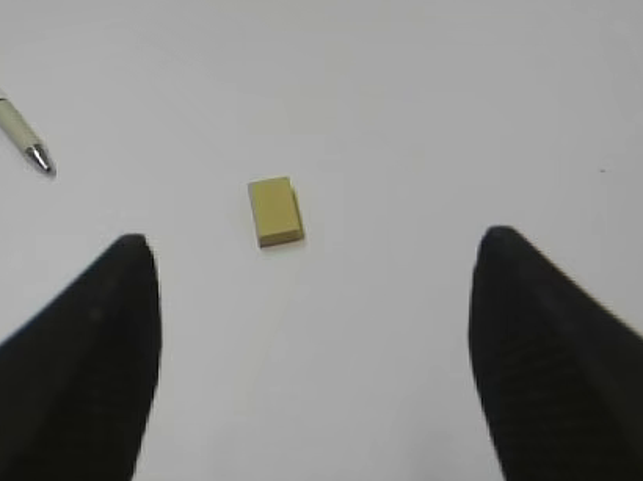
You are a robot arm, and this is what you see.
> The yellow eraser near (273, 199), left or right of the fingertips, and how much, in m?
left: 0.019
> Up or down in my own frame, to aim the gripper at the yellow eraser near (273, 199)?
down
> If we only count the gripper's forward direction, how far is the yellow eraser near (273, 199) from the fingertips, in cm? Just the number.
23.2
